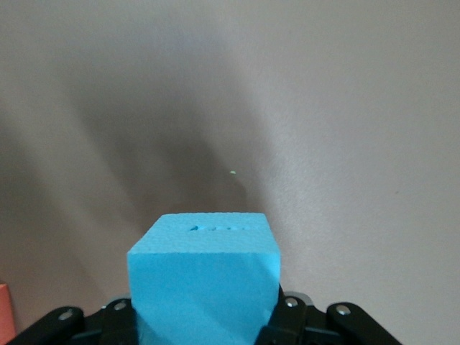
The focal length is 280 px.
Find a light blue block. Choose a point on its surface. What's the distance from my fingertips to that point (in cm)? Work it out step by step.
Where the fingertips would meet: at (213, 274), depth ~ 16.4 cm
Light blue block: at (203, 269), depth ~ 10.5 cm
Ahead = object depth - fingertip depth = 10.5 - 16.4 = -5.9 cm
Right of the fingertips ~ 0.0 cm
Down from the fingertips ~ -2.3 cm
Total distance = sqrt(ahead**2 + right**2 + down**2) = sqrt((-5.9)**2 + 0.0**2 + (-2.3)**2) = 6.3 cm
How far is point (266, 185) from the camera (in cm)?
20.3
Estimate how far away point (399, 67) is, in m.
0.195
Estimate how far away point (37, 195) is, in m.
0.204
